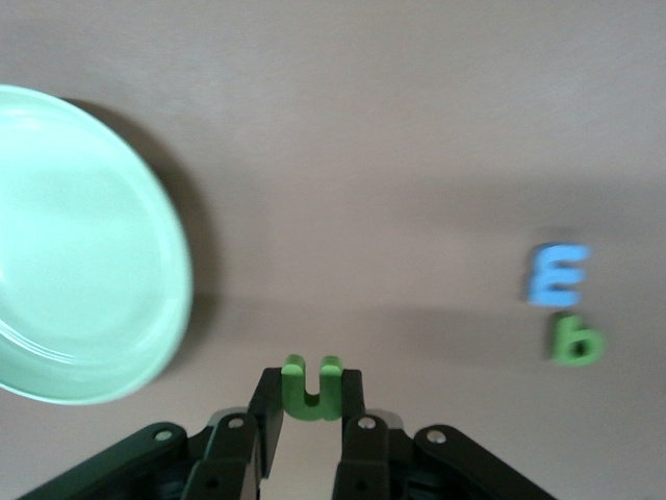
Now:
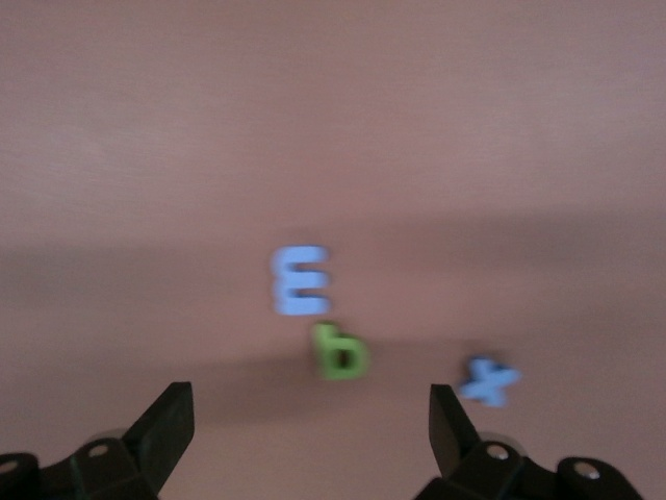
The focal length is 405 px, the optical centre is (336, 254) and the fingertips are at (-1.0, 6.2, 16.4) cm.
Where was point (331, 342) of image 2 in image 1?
[572, 334]
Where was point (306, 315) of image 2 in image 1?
[557, 306]
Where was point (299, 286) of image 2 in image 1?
[557, 282]
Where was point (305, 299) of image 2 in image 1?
[559, 293]
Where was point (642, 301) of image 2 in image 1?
out of view
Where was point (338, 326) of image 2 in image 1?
[584, 318]
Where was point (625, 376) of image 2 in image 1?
out of view
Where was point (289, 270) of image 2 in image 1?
[552, 267]
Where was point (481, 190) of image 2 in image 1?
out of view
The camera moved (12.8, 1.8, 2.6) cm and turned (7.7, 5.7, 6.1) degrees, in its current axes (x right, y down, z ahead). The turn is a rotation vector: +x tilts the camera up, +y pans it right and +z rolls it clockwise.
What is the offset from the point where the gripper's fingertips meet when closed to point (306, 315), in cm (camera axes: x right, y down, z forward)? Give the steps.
Same point in image 1: (557, 306)
Lens distortion: small
With the camera's turn undone = (557, 306) rotated by (-7.7, -5.7, -6.1) degrees = (518, 337)
Shift in x = 518 - 306 = 212 px
Pixels from centre = 518 - 336 = 182 px
Depth = (focal length * move right - pixels from centre * move ahead) / shift = (405 * 12.8 - 182 * 2.6) / 212 = (5184 - 473.2) / 212 = 4710.8 / 212 = 22.2 cm
Right of the camera = (x - centre x) * depth / focal length = (306 - 336) * 22.2 / 405 = -1.6 cm
Down from the camera = (y - centre y) * depth / focal length = (315 - 254) * 22.2 / 405 = 3.3 cm
Offset = (right, down, depth) - fingertips = (-1.6, 3.3, 22.2) - (-1.0, 6.2, 16.4) = (-0.6, -2.9, 5.8) cm
Would closing now pinch that exact spot? no
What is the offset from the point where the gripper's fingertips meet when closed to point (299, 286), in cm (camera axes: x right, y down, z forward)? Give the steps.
Same point in image 1: (557, 282)
Lens distortion: small
With the camera's turn undone = (557, 282) rotated by (-7.7, -5.7, -6.1) degrees = (514, 314)
Shift in x = 514 - 299 = 215 px
Pixels from centre = 514 - 336 = 178 px
Depth = (focal length * move right - pixels from centre * move ahead) / shift = (405 * 12.8 - 178 * 2.6) / 215 = (5184 - 462.8) / 215 = 4721.2 / 215 = 22.0 cm
Right of the camera = (x - centre x) * depth / focal length = (299 - 336) * 22.0 / 405 = -2.0 cm
Down from the camera = (y - centre y) * depth / focal length = (286 - 254) * 22.0 / 405 = 1.7 cm
Offset = (right, down, depth) - fingertips = (-2.0, 1.7, 22.0) - (-1.0, 6.2, 16.4) = (-1.0, -4.5, 5.6) cm
Would closing now pinch that exact spot? no
